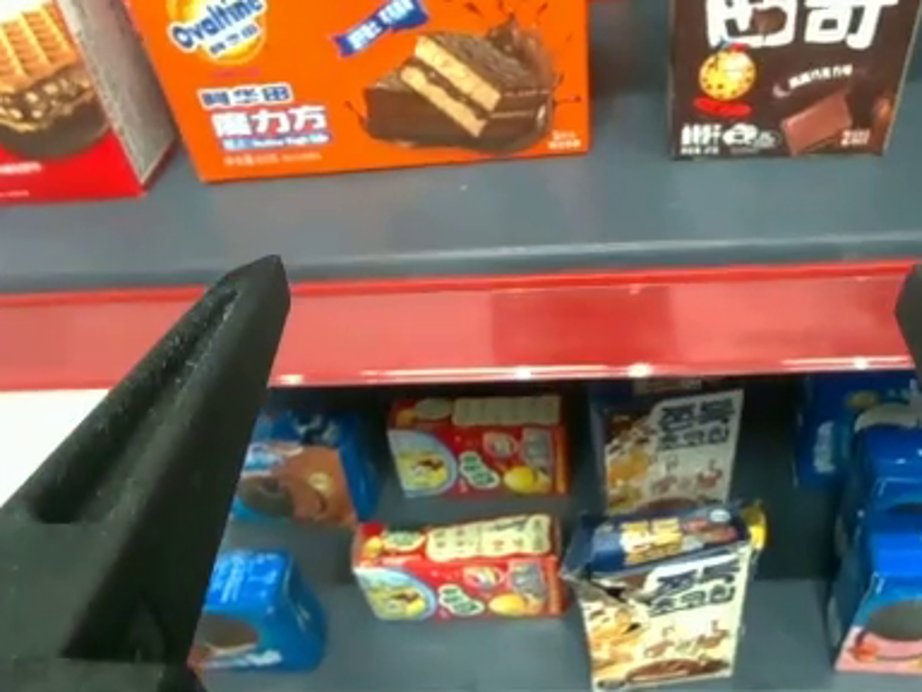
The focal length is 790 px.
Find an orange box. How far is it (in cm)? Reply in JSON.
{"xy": [363, 30], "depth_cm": 30.6}
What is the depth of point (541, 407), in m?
0.652
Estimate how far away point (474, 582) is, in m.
0.600
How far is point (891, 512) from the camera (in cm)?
53.0
